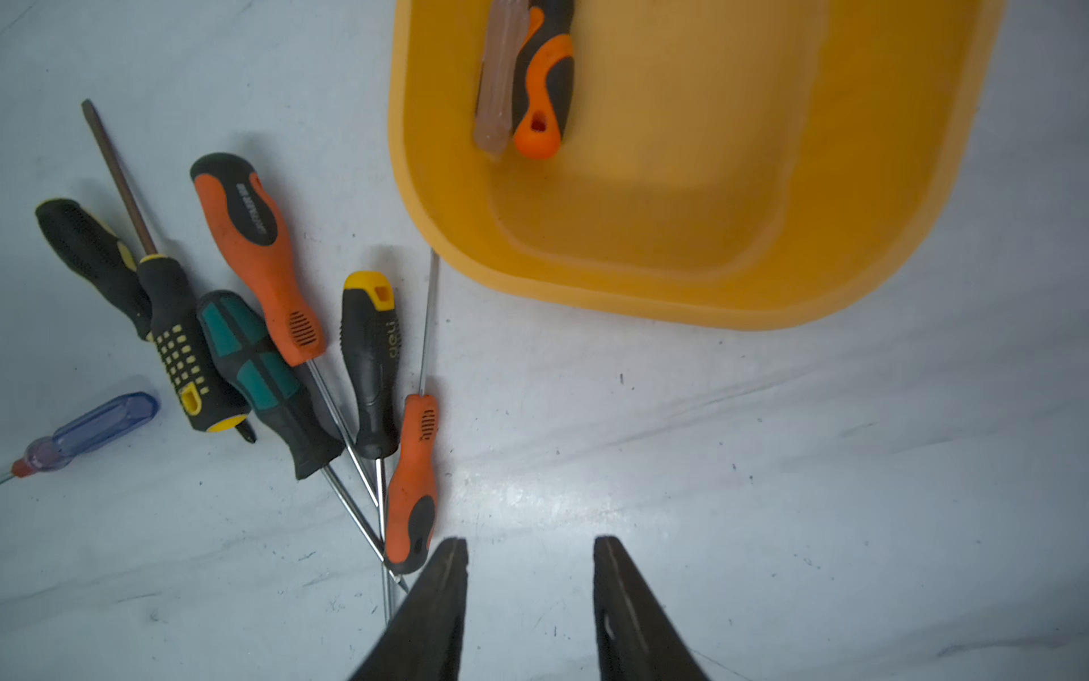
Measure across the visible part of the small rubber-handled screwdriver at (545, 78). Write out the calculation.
True span ≈ 2.4 cm
Opposite edges: (514, 76), (573, 81)
Span in pixels = √((573 − 514)² + (81 − 76)²) = 59 px
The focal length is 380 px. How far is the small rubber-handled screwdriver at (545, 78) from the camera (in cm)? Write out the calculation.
Distance from the camera = focal length × true span / span in pixels = 380 × 2.4 / 59 = 15.5 cm
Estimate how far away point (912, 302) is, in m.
0.164
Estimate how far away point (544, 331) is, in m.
0.189
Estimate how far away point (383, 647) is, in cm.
6.1
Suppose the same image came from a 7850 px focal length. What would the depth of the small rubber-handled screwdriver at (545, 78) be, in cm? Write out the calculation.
Distance from the camera = focal length × true span / span in pixels = 7850 × 2.4 / 59 = 319.3 cm
